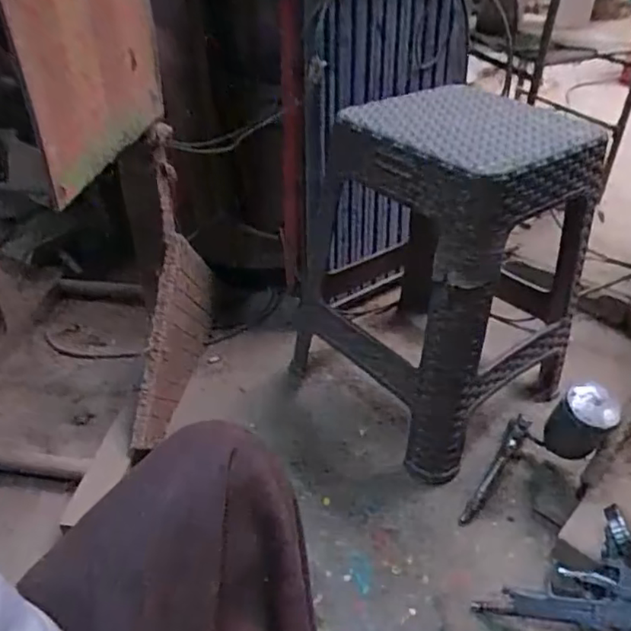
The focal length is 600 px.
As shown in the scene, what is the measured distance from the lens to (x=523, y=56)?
4.973ft

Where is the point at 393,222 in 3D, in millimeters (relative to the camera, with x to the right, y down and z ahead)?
(160, -191, 1238)

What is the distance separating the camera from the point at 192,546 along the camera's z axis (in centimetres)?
46.5

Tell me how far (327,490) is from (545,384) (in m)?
0.481

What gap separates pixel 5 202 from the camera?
159.8 centimetres

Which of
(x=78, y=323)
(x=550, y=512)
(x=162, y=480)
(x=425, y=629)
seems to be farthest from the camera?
(x=78, y=323)

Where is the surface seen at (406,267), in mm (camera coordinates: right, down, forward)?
(198, -104, 1303)

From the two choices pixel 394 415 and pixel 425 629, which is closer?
pixel 425 629

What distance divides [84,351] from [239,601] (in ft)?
2.920

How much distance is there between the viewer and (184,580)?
0.454 metres

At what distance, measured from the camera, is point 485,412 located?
108.1 centimetres

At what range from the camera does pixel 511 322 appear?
1300 mm

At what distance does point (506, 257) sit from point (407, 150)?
76.9cm

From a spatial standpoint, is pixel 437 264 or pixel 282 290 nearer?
pixel 437 264

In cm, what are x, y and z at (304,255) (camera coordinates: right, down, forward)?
(-2.6, -13.6, 136.2)

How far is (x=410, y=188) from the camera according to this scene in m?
0.799

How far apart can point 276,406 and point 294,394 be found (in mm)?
45

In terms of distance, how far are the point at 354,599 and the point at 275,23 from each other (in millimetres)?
1058

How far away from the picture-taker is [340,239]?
135.1 centimetres

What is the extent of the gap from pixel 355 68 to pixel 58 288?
80.8cm

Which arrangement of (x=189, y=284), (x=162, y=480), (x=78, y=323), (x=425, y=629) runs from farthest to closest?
(x=78, y=323) > (x=189, y=284) > (x=425, y=629) > (x=162, y=480)

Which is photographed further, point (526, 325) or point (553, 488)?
point (526, 325)

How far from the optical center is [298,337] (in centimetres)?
125.4
